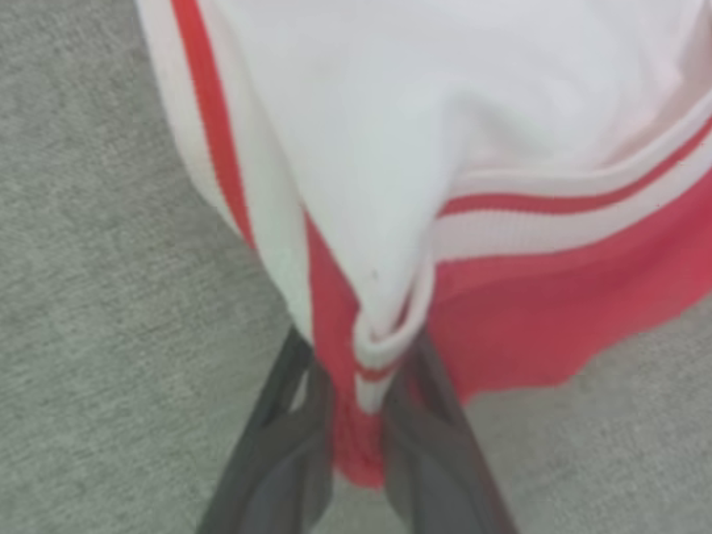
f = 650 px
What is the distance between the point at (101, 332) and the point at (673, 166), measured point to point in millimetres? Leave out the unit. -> 114
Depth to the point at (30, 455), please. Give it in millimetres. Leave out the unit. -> 125
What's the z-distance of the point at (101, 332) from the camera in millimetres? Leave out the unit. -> 125
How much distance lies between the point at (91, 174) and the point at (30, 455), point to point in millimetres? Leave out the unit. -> 56
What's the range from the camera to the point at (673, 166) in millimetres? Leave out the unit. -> 120
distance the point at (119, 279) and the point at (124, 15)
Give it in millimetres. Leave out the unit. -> 50
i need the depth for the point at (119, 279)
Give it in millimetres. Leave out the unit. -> 125
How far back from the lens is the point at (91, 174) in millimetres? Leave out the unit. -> 124
